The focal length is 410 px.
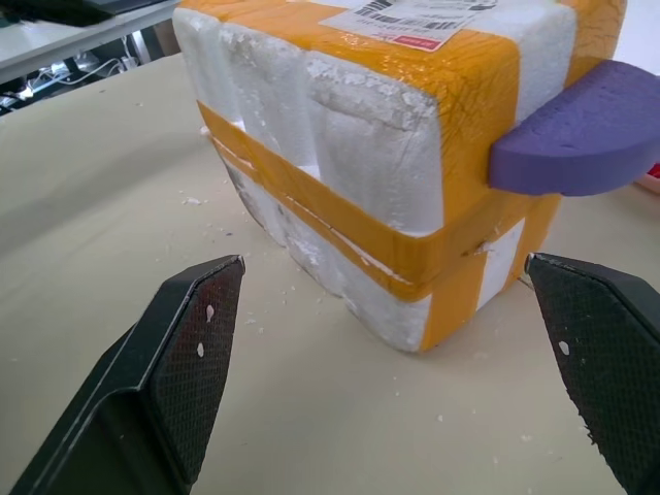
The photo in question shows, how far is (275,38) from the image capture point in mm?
200

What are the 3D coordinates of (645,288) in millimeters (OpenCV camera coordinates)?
(57, 7, 72)

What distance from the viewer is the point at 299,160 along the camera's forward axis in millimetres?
231

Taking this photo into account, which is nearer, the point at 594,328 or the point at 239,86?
the point at 594,328

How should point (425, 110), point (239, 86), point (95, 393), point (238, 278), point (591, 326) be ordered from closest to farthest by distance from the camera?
1. point (95, 393)
2. point (591, 326)
3. point (238, 278)
4. point (425, 110)
5. point (239, 86)

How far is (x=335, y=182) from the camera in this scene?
0.678 ft

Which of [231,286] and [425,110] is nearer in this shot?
[231,286]

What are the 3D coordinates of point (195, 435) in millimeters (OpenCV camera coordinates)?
(-23, 33, 70)

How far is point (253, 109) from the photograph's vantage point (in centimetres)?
24.8

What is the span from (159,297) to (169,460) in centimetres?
2.7

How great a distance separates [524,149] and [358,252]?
103 millimetres

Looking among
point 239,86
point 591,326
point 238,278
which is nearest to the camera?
point 591,326

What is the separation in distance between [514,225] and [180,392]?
218 millimetres

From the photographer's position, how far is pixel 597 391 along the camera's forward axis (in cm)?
7.5

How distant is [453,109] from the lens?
0.458 feet

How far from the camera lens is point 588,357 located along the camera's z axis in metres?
0.077

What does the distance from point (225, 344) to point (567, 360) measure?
72 mm

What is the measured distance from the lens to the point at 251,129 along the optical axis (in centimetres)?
26.9

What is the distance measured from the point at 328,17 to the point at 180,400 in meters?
0.197

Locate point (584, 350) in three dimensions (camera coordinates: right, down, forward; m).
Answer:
(0.050, 0.020, 0.079)

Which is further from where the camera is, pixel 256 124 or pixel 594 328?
pixel 256 124

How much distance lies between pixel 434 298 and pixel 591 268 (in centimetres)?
14.5

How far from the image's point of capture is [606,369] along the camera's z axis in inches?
2.82
